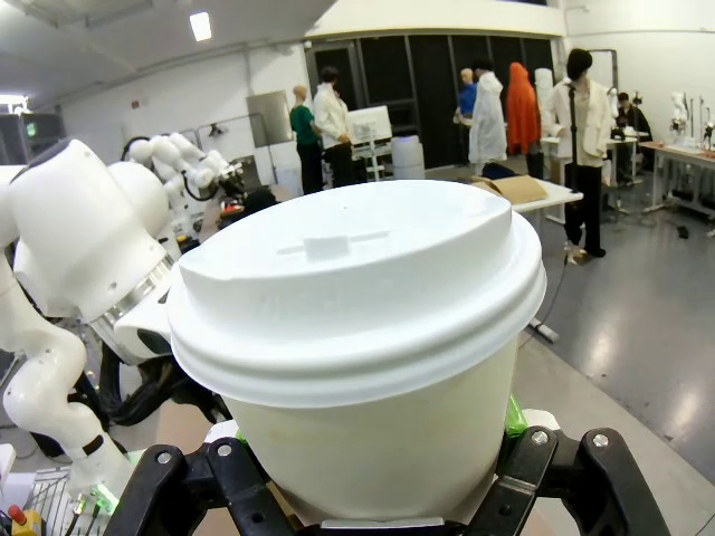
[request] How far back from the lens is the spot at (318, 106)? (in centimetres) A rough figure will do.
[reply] 404 centimetres
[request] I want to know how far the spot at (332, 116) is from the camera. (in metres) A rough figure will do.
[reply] 4.06 metres
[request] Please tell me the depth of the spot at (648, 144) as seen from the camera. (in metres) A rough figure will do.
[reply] 3.58 metres
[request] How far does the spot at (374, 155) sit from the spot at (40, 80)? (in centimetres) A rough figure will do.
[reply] 433 centimetres
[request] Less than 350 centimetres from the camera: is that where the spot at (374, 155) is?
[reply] no
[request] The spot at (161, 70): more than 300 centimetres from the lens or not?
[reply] yes
